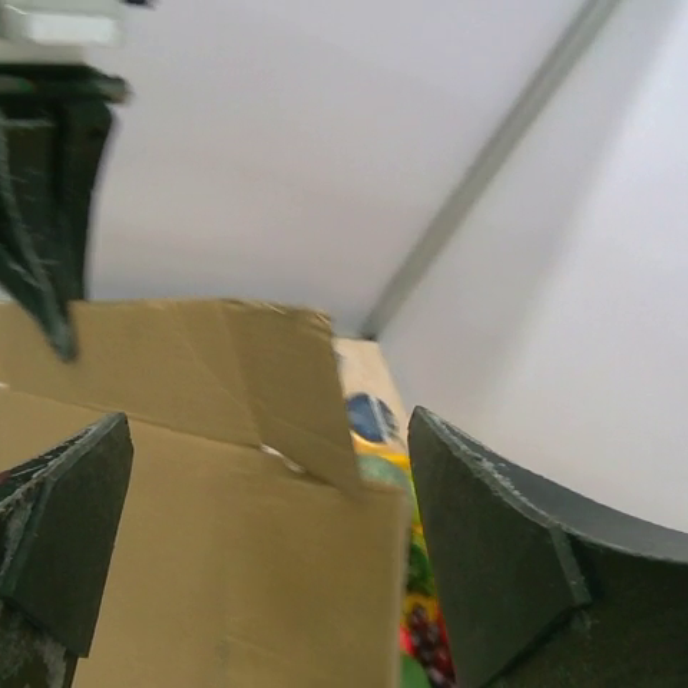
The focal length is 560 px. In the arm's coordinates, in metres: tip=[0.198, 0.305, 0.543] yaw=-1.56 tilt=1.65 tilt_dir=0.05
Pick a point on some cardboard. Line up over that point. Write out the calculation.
Cardboard: at (258, 572)
Going straight down, the gripper lands at: (151, 594)
Offset right in the picture ≈ 0.027 m
Offset up in the picture ≈ -0.005 m, ignoring height (the point only appears above the landing spot because of the viewpoint)
Picture right, in the arm's axes = (cos(yaw), sin(yaw)) = (cos(-1.56), sin(-1.56)) = (0.011, -1.000)
Picture up, in the arm's axes = (-sin(yaw), cos(yaw)) = (1.000, 0.011)
Move = offset right · picture right + offset up · picture up = 0.027 · (0.011, -1.000) + (-0.005) · (1.000, 0.011) = (-0.005, -0.027) m
New position = tip + move = (0.198, 0.305) + (-0.005, -0.027) = (0.193, 0.278) m
Distance to move = √((-0.005)² + (-0.027)²) = 0.027 m
Already lined up (within 0.02 m)? 0.027 ≥ 0.02, so no
